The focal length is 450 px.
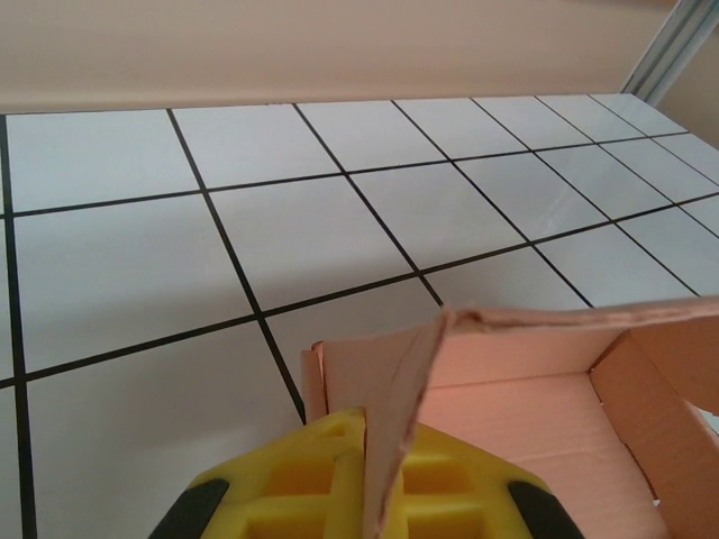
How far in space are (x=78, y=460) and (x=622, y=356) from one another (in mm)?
230

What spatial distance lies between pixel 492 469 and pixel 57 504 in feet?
0.517

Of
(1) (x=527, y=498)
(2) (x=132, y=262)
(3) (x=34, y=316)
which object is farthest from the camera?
(2) (x=132, y=262)

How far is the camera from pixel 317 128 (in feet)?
1.162

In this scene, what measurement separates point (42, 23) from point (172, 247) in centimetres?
18.6

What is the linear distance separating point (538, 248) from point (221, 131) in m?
0.242

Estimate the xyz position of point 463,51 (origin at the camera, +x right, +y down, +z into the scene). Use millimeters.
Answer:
(109, -228, 455)

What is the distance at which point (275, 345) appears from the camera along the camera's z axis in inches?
8.38

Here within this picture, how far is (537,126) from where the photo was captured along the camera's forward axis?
0.456 m

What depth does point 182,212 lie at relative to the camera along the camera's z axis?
258 mm

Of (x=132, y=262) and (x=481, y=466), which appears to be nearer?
(x=481, y=466)

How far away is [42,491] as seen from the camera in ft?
0.501

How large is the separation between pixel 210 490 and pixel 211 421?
13.0 cm

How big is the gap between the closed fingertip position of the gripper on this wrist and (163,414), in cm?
12.0

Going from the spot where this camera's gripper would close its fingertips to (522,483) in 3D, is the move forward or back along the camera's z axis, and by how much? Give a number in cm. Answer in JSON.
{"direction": "back", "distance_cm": 3.0}

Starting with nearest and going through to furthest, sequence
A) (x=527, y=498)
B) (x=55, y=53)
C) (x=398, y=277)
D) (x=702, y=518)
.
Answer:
1. (x=527, y=498)
2. (x=702, y=518)
3. (x=398, y=277)
4. (x=55, y=53)

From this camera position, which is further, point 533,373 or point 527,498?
point 533,373

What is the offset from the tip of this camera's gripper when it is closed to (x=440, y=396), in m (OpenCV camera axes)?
(0.037, 0.023, 0.110)

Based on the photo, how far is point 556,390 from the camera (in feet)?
0.709

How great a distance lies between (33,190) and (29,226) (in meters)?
0.029

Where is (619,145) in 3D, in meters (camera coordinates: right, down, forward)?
(0.282, -0.136, 0.473)

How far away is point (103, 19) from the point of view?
11.71 inches

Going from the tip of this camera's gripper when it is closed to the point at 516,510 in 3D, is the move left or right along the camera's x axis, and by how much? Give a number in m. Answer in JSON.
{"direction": "right", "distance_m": 0.019}

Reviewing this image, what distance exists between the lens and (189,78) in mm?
346

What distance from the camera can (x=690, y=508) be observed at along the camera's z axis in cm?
17.7

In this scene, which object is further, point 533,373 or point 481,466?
point 533,373

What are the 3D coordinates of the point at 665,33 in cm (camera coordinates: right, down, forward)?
(40.6, -31.5, 58.0)
